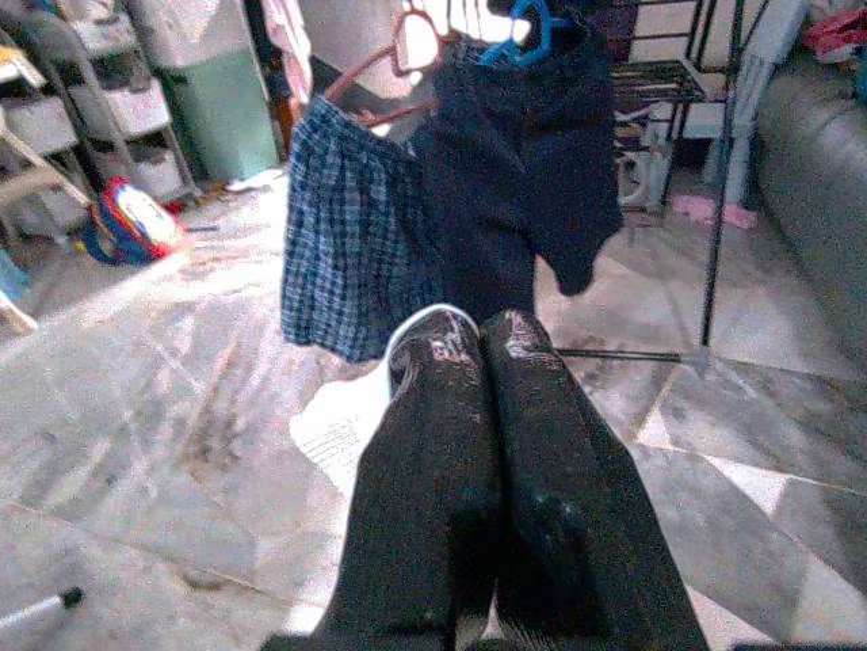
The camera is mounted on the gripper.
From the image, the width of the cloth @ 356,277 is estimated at 15.8 cm.
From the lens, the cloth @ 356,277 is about 64.0 cm away.
